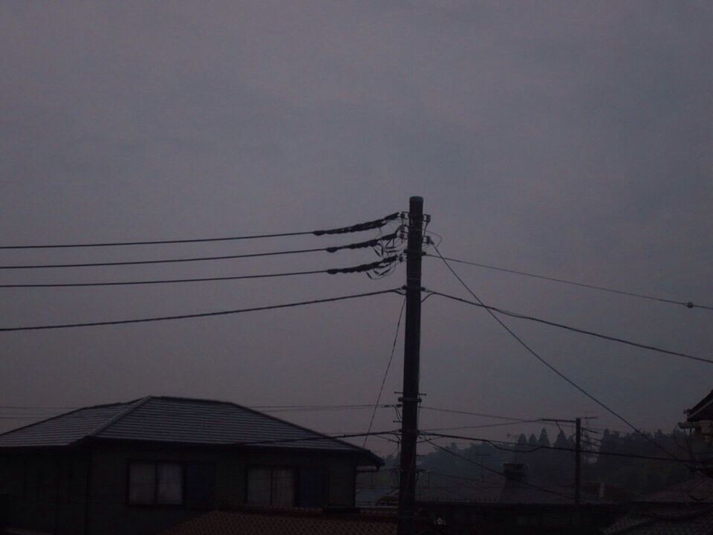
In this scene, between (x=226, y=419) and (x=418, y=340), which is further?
(x=226, y=419)

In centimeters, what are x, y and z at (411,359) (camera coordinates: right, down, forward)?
(104, 172, 1580)

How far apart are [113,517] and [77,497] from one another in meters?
1.40

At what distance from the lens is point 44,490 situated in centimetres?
2769

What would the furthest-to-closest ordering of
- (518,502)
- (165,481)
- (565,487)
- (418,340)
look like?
(565,487) > (518,502) > (165,481) > (418,340)

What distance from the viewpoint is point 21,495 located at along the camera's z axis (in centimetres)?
2922

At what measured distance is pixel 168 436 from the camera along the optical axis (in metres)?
26.9

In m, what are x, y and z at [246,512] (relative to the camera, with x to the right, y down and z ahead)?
(-2.95, 6.59, 22.72)

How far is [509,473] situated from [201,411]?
93.5 ft

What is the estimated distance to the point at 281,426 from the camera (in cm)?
3120

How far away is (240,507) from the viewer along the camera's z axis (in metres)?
23.4

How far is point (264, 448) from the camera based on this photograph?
92.6 ft

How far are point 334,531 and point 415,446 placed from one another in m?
4.24

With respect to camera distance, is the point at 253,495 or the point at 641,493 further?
the point at 641,493

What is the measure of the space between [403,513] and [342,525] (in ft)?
12.6

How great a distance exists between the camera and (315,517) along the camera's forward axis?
20125mm

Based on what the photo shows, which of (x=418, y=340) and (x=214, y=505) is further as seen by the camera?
(x=214, y=505)

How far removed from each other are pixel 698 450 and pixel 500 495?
66.5ft

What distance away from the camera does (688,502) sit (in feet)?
95.3

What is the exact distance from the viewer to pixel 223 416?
101 feet

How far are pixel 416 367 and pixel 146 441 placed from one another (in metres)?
13.1

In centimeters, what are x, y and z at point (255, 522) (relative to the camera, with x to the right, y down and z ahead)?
(-254, 639, 2114)

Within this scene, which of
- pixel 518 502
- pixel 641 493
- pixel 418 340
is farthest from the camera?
pixel 641 493
